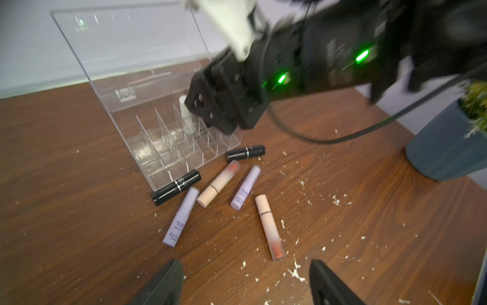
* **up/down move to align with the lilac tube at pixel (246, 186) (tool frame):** down: 6.9 cm
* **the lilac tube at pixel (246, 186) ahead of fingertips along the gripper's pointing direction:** 17.4 cm
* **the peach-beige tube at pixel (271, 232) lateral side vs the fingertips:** right
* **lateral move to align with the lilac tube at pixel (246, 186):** right: 0.4 cm
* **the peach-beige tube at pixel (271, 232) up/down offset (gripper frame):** down: 11.0 cm
